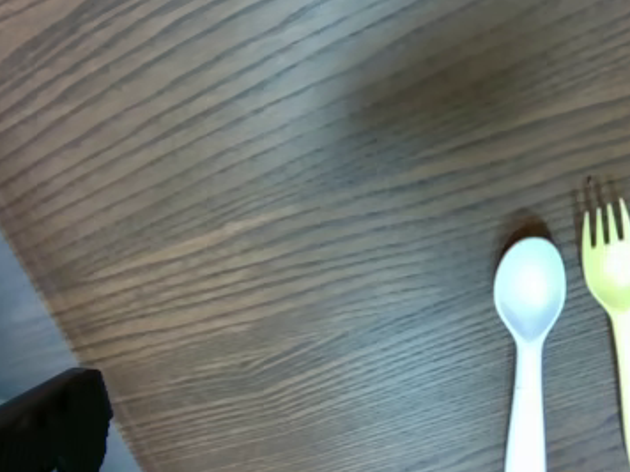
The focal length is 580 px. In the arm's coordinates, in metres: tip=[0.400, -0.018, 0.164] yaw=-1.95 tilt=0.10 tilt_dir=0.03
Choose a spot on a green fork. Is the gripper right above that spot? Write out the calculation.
Green fork: at (611, 255)
Spot straight below the gripper: (389, 143)
Offset right in the image: about 0.101 m
Offset up in the image: about -0.048 m
Image right, in the arm's axes = (cos(yaw), sin(yaw)) = (cos(-1.95), sin(-1.95)) = (-0.370, -0.929)
Image up, in the arm's axes = (-sin(yaw), cos(yaw)) = (0.929, -0.370)
Move = offset right * image right + offset up * image up = 0.101 * (-0.370, -0.929) + (-0.048) * (0.929, -0.370) = (-0.082, -0.076) m
Target = tip + move = (0.400, -0.018) + (-0.082, -0.076) = (0.318, -0.094) m
Length of the move = sqrt((-0.082)^2 + (-0.076)^2) = 0.112 m
Lined up (within 0.02 m)? 0.112 >= 0.02, so no
